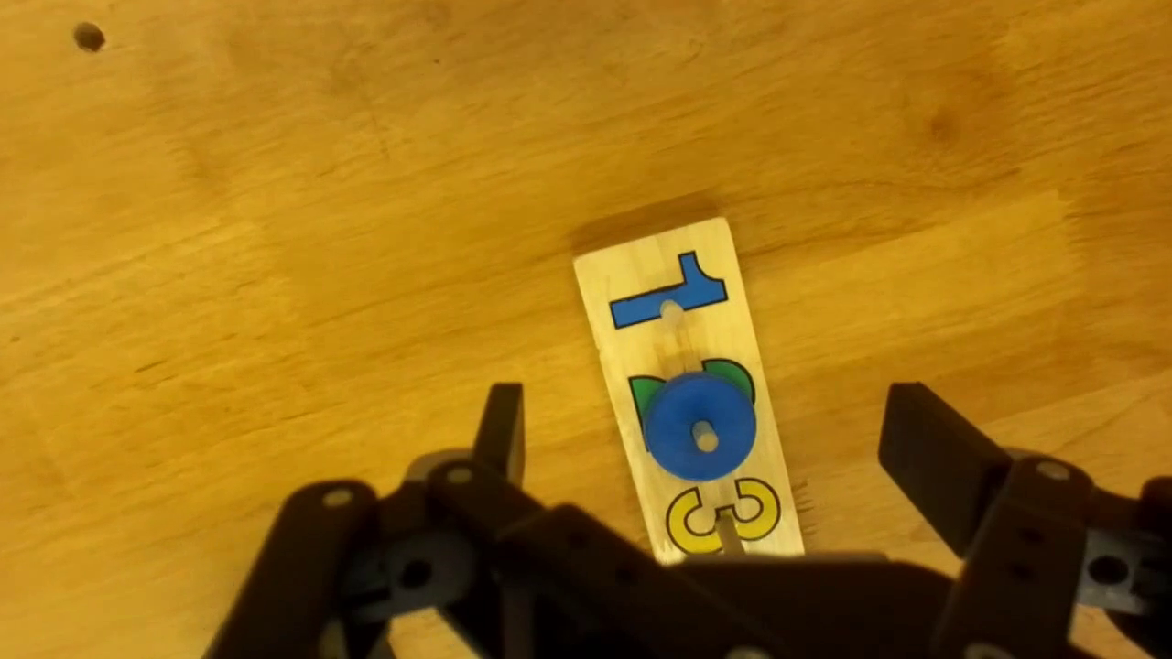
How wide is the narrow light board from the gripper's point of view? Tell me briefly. Something like 5.3 centimeters.
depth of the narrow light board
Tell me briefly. Roughly 22.6 centimeters.
